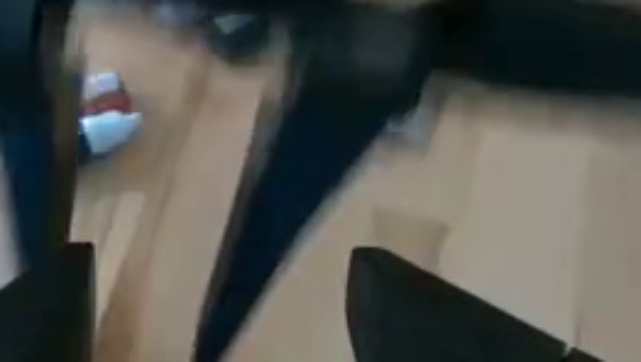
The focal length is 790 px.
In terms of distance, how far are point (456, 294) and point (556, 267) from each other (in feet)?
0.852

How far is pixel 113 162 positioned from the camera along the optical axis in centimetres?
34.2

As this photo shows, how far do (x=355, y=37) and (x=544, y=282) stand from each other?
0.664 ft

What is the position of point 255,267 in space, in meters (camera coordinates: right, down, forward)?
(-0.015, 0.019, 0.174)

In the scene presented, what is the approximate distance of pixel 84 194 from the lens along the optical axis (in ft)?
1.093

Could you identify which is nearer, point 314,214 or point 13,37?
point 13,37

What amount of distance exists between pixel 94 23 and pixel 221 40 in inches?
2.63

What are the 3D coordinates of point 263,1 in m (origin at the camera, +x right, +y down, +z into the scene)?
(-0.012, -0.036, 0.159)

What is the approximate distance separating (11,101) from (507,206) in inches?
9.67

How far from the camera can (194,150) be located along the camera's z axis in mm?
349

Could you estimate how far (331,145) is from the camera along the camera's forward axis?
0.164 metres

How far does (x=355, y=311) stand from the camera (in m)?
0.106

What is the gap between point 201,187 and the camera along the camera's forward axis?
0.341 metres

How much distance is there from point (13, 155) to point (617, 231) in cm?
26.8

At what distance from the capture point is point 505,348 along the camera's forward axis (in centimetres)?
8.1

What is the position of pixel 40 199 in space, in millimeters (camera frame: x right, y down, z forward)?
(-60, 4, 163)

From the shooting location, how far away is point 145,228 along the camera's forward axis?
12.96 inches

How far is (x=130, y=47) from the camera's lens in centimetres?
37.2

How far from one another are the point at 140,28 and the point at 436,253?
173 millimetres
